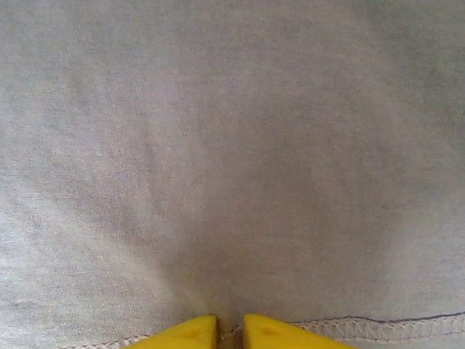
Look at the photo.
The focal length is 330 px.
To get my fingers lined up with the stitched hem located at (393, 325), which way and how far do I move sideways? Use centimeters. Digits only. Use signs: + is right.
4.8
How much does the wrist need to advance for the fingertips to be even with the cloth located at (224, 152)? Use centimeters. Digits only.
1.1
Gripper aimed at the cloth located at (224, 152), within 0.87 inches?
no
